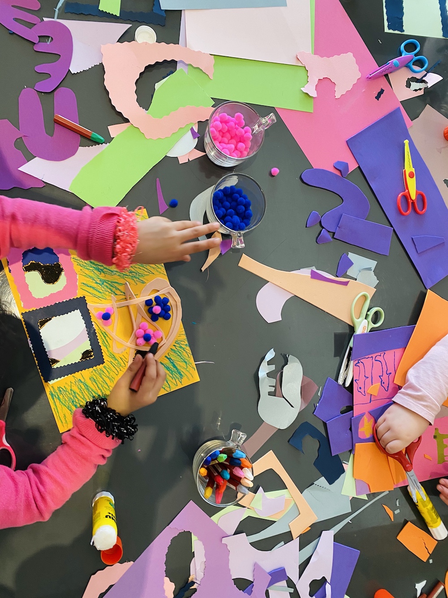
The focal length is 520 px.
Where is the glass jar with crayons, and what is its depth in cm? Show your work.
Location: (223, 470)
Edges: (219, 506), (232, 430)
Span in pixels = √((232 − 219)² + (506 − 430)²) = 77 px
True span ≈ 12.1 cm
Depth = focal length × true span / span in pixels = 520 × 12.1 / 77 = 81.7 cm
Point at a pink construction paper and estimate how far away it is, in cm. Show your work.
Location: (131, 70)
Edges: (102, 46), (195, 121)
Span in pixels = √((195 − 102)² + (121 − 46)²) = 119 px
True span ≈ 19.4 cm
Depth = focal length × true span / span in pixels = 520 × 19.4 / 119 = 84.8 cm
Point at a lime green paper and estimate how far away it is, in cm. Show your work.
Location: (137, 146)
Edges: (85, 201), (195, 83)
Span in pixels = √((195 − 85)² + (201 − 83)²) = 161 px
True span ≈ 26.1 cm
Depth = focal length × true span / span in pixels = 520 × 26.1 / 161 = 84.3 cm
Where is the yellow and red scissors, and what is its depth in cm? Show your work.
Location: (410, 187)
Edges: (406, 139), (408, 215)
Span in pixels = √((408 − 406)² + (215 − 139)²) = 76 px
True span ≈ 13.5 cm
Depth = focal length × true span / span in pixels = 520 × 13.5 / 76 = 92.4 cm
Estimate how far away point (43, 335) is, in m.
0.81
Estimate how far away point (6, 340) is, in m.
0.80
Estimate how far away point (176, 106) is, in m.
0.86
